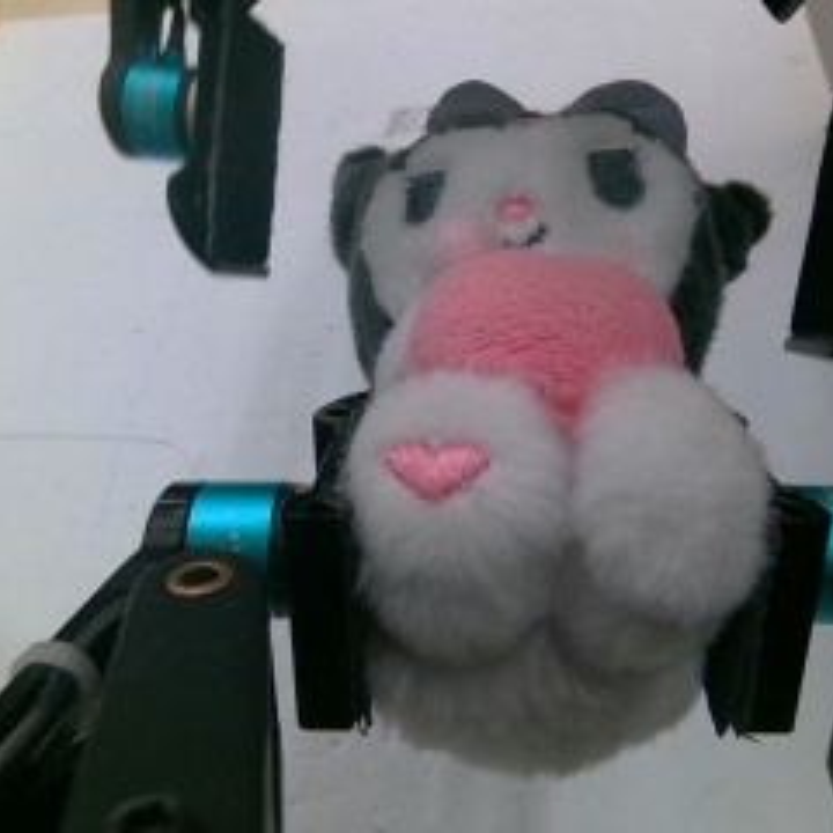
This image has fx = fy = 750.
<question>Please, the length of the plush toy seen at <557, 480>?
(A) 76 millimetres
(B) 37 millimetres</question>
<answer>(A)</answer>
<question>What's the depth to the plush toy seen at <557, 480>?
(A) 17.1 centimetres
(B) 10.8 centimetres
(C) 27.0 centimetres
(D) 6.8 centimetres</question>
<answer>(D)</answer>
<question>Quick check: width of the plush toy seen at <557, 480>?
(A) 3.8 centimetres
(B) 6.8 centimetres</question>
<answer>(A)</answer>
